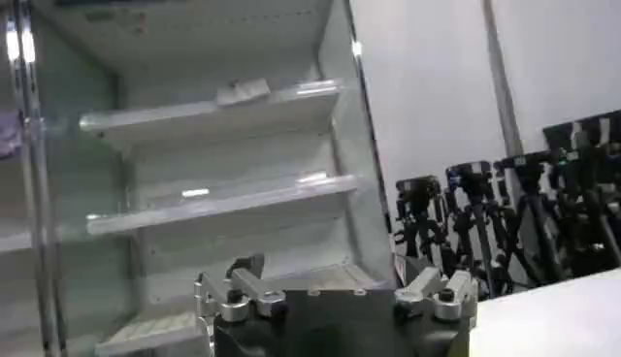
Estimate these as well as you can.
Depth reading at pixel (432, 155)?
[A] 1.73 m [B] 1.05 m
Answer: A
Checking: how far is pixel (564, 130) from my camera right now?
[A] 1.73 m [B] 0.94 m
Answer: A
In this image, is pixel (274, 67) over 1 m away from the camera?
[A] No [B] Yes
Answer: B
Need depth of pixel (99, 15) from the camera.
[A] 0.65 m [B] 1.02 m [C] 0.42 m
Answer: B
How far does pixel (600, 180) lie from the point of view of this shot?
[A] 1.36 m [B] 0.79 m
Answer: A
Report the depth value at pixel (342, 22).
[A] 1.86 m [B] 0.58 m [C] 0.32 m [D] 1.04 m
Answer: D
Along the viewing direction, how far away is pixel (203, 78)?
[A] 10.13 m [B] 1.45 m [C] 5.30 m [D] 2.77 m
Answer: B
